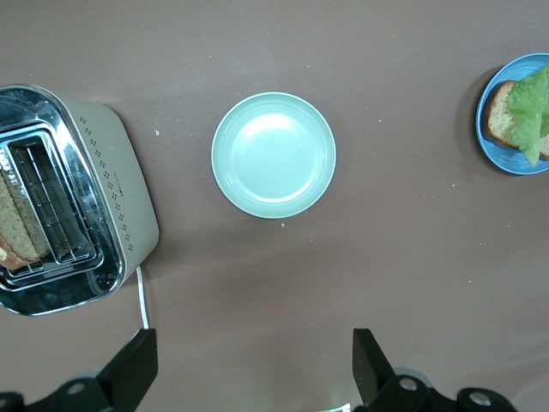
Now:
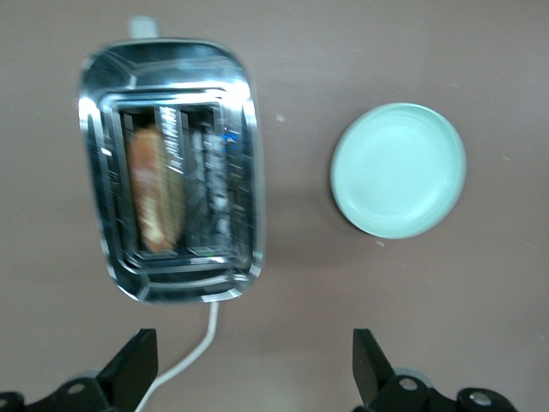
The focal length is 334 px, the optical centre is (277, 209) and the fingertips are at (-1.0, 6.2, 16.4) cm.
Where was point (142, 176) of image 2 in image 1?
out of view
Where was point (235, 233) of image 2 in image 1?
[91, 240]
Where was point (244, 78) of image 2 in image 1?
[59, 109]
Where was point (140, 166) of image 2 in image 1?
out of view
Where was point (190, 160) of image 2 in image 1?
[37, 187]
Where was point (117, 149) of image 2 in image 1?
out of view
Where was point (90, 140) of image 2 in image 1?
out of view
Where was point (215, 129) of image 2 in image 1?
[49, 156]
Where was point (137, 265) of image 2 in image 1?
[12, 284]
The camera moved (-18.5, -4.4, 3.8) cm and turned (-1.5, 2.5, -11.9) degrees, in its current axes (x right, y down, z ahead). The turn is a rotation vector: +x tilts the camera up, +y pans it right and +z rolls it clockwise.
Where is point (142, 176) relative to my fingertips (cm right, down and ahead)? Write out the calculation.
In image 1: out of view, so can't triangulate
Depth by eye: about 25.6 cm
Right of the camera = (x - centre x) * depth / focal length = (142 - 277) * 25.6 / 334 = -10.3 cm
Down from the camera = (y - centre y) * depth / focal length = (176 - 209) * 25.6 / 334 = -2.5 cm
From the fingertips = (right, down, depth) - fingertips = (-10.3, -2.5, 25.6) - (-1.0, 6.2, 16.4) = (-9.3, -8.7, 9.2) cm
Between the fingers? no
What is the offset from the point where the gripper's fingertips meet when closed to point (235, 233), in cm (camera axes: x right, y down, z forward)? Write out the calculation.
In image 1: (91, 240)
Lens distortion: small
With the camera's turn undone = (91, 240) rotated by (1.5, -2.5, 11.9) degrees = (70, 190)
Shift in x = 70 - 235 = -165 px
Pixels from centre = 70 - 277 = -207 px
Depth = (focal length * move right - pixels from centre * move ahead) / shift = (334 * (-18.5) - (-207) * 3.8) / (-165) = (-6179 - (-786.6)) / (-165) = -5392.4 / (-165) = 32.7 cm
Right of the camera = (x - centre x) * depth / focal length = (235 - 277) * 32.7 / 334 = -4.1 cm
Down from the camera = (y - centre y) * depth / focal length = (233 - 209) * 32.7 / 334 = 2.3 cm
From the fingertips = (right, down, depth) - fingertips = (-4.1, 2.3, 32.7) - (-1.0, 6.2, 16.4) = (-3.1, -3.9, 16.3) cm
Between the fingers? no
